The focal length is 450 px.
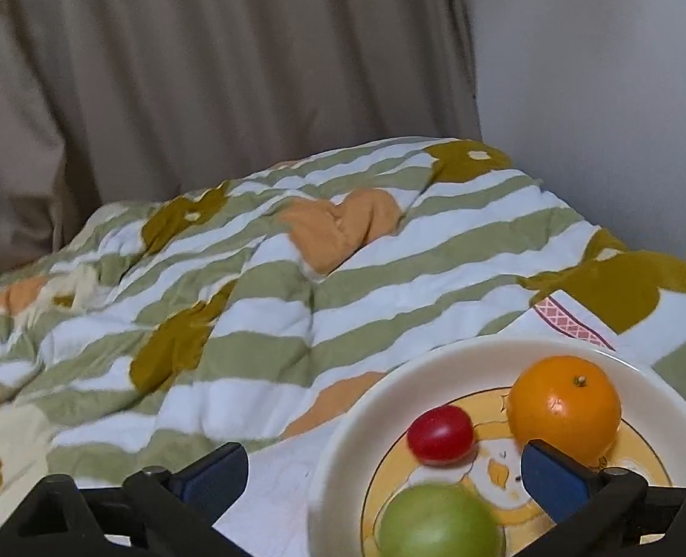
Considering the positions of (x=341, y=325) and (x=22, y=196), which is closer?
(x=341, y=325)

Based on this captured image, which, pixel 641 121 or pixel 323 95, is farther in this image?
pixel 323 95

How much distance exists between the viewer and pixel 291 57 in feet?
3.67

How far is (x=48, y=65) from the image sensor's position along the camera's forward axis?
2.905 feet

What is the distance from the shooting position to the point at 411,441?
214 millimetres

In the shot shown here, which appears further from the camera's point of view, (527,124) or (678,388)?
(527,124)

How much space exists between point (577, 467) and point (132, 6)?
1278mm

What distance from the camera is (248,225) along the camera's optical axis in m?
0.87

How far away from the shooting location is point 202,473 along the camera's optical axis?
11.0cm

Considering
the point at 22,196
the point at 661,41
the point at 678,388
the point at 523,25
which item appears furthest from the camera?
the point at 22,196

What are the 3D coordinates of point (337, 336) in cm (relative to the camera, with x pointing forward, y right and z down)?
(61.0, -0.8, 7.8)

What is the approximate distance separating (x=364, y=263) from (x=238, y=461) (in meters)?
0.61

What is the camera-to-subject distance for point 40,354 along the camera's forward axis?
702 millimetres

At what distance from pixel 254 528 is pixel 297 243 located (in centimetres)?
53.8

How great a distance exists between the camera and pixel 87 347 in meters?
0.67

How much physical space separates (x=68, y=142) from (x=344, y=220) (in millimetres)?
820

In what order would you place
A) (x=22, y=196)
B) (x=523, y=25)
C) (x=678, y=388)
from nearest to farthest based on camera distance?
(x=678, y=388), (x=523, y=25), (x=22, y=196)

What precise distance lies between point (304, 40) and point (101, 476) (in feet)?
3.61

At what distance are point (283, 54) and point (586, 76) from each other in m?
0.76

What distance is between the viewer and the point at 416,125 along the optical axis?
1.33m

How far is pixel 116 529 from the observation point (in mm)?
85

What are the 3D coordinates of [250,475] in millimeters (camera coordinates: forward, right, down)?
(252, -58, 118)

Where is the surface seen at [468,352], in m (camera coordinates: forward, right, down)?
(0.242, 0.069, 0.040)
